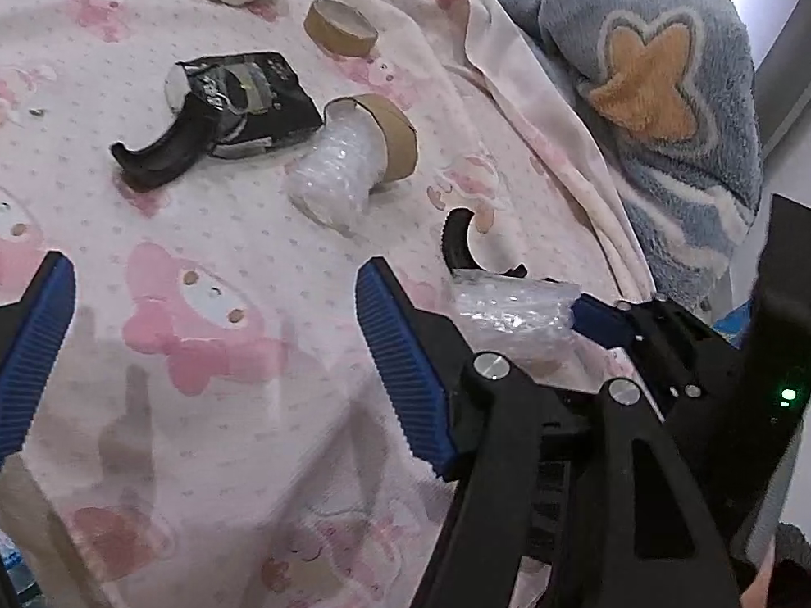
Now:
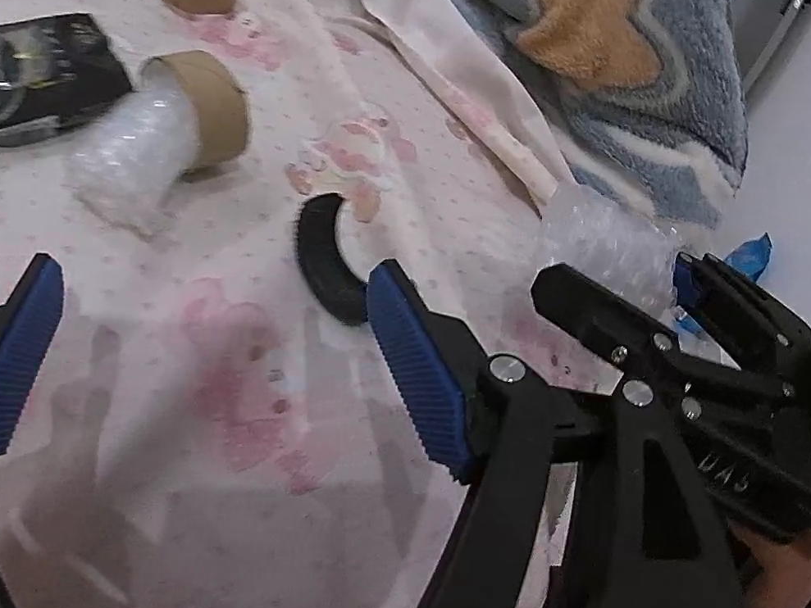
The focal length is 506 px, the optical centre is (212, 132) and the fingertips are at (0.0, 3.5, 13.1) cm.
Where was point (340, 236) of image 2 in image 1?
[469, 241]
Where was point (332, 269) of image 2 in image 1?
[464, 265]
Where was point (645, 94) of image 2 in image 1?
[684, 147]
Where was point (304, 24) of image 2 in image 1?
[432, 74]
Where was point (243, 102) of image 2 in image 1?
[414, 138]
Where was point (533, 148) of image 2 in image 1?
[595, 184]
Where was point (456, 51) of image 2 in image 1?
[539, 101]
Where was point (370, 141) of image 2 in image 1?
[487, 171]
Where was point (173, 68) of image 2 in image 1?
[365, 108]
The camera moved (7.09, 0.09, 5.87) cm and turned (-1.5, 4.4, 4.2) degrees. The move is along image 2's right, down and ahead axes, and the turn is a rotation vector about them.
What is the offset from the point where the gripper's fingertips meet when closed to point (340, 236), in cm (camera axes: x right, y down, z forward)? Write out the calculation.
In image 1: (469, 241)
Lens distortion: too large to triangulate
Depth by eye: about 19.6 cm
Right of the camera: about 5.2 cm
Down from the camera: about 4.2 cm
Offset = (right, down, depth) - fingertips = (5.2, 4.2, 19.6) - (0.0, 3.5, 13.1) = (5.2, 0.7, 6.5) cm
Between the fingers? no
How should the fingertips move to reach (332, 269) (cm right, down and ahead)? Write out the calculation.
In image 1: (464, 265)
Lens distortion: too large to triangulate
Depth by eye: about 17.4 cm
Right of the camera: about 4.3 cm
Down from the camera: about 5.0 cm
Offset = (right, down, depth) - fingertips = (4.3, 5.0, 17.4) - (0.0, 3.5, 13.1) = (4.3, 1.5, 4.3) cm
Between the fingers? no
